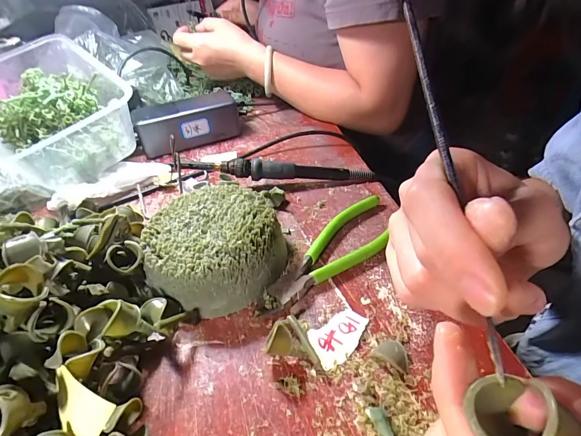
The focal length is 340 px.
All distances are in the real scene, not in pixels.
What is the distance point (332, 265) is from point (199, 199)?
4.72 inches

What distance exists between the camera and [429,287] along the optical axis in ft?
0.426

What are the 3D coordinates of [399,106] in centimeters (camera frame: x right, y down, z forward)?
(14.4, -14.7, 44.2)

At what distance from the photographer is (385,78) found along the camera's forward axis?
1.349 ft

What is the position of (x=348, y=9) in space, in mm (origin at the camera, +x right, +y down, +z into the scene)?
(66, -238, 382)

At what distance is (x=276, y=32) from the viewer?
49.4cm

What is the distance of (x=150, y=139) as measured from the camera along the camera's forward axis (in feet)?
1.380

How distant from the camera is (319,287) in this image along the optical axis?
25.2 cm

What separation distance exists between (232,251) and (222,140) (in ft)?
0.894

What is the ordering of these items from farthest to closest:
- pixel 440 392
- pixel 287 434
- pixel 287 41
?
pixel 287 41, pixel 287 434, pixel 440 392

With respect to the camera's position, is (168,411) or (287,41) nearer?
(168,411)

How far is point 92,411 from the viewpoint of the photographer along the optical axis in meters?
0.168

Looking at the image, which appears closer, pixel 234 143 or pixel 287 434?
pixel 287 434

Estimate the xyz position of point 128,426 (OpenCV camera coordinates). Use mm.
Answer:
(-88, 114, 183)

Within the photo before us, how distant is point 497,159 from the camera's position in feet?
5.496

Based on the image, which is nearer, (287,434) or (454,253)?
(454,253)

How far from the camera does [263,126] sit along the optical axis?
0.493m

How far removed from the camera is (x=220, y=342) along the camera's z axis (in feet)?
0.734

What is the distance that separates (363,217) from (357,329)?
0.396ft

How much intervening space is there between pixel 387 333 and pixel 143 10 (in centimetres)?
108.2

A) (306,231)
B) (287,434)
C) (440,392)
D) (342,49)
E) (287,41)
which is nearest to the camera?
(440,392)

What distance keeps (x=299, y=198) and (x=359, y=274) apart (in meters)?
0.114

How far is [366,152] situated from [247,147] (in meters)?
0.243
